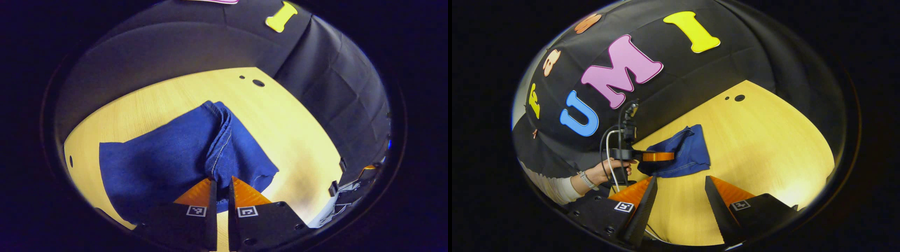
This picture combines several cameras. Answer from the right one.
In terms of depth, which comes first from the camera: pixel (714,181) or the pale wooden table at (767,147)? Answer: That would be pixel (714,181).
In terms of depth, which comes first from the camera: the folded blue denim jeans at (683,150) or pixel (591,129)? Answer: That would be the folded blue denim jeans at (683,150).
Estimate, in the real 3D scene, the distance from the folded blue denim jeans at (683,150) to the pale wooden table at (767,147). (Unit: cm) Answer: About 31.8 cm.
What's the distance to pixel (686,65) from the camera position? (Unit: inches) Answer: Depth: 18.0 in.
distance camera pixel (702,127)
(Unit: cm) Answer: 50.3 cm from the camera.
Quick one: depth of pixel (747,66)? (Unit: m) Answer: It's roughly 0.461 m from the lens.
